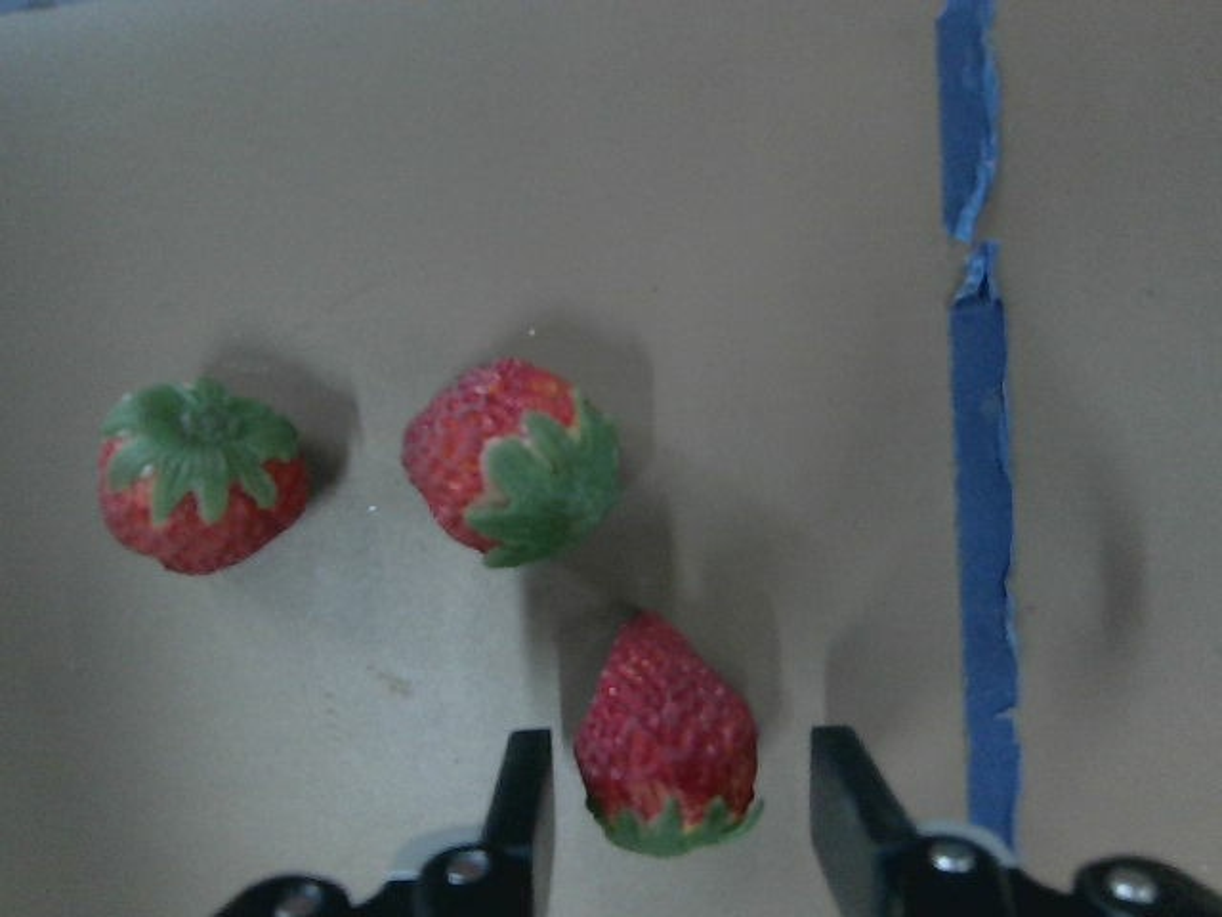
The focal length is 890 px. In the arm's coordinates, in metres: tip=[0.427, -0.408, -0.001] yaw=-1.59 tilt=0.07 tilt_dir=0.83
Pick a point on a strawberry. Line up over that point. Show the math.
Strawberry: at (201, 469)
Where the gripper would land: (681, 780)
Error right in the picture ≈ -0.074 m
Error up in the picture ≈ 0.060 m
Picture right, in the arm's axes = (cos(yaw), sin(yaw)) = (cos(-1.59), sin(-1.59)) = (-0.019, -1.000)
Picture up, in the arm's axes = (-sin(yaw), cos(yaw)) = (1.000, -0.019)
Move = error right × picture right + error up × picture up = -0.074 × (-0.019, -1.000) + 0.060 × (1.000, -0.019) = (0.061, 0.073) m
New position = tip + move = (0.427, -0.408) + (0.061, 0.073) = (0.488, -0.335) m
Distance to move = √(0.061² + 0.073²) = 0.095 m
Lined up to begin with (within 0.02 m)? 0.095 ≥ 0.02, so no
